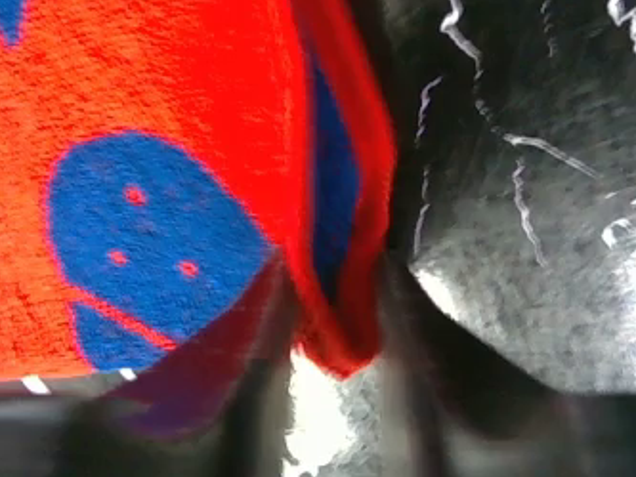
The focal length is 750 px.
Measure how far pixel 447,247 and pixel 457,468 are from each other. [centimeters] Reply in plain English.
Pixel 447,247 and pixel 457,468 sit about 8.1 cm from each other.
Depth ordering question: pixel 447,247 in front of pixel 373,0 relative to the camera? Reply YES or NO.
NO
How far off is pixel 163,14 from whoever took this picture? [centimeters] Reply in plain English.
Relative to the camera, pixel 163,14 sits at a depth of 12.2 cm.
